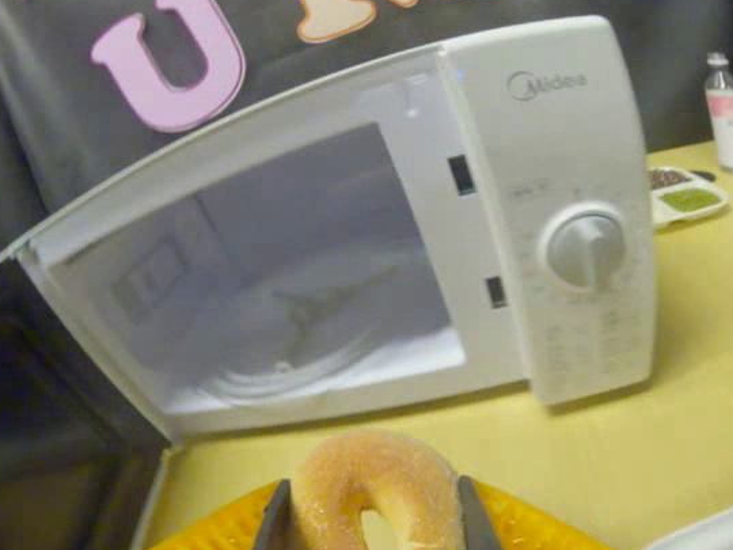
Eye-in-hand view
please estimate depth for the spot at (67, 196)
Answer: Depth: 69.0 cm.
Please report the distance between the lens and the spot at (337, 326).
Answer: About 37.2 cm.
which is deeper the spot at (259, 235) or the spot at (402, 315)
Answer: The more distant is the spot at (259, 235).
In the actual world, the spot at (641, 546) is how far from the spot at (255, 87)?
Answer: I'd say 75.5 cm.
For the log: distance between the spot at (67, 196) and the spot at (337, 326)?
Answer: They're about 68.1 cm apart.
